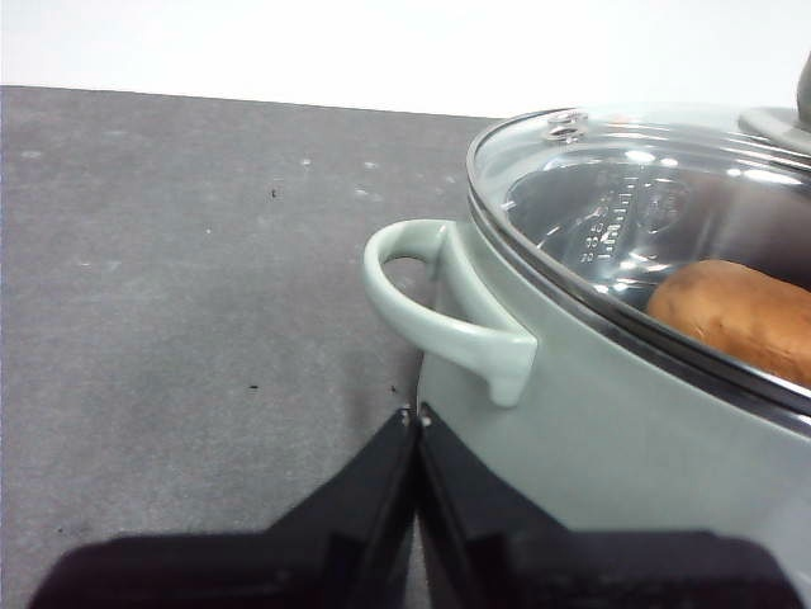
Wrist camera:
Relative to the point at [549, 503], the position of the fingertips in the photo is higher.
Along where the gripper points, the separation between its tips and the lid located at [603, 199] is 0.169 m.
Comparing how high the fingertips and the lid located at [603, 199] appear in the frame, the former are lower.
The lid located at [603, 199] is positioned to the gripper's right.
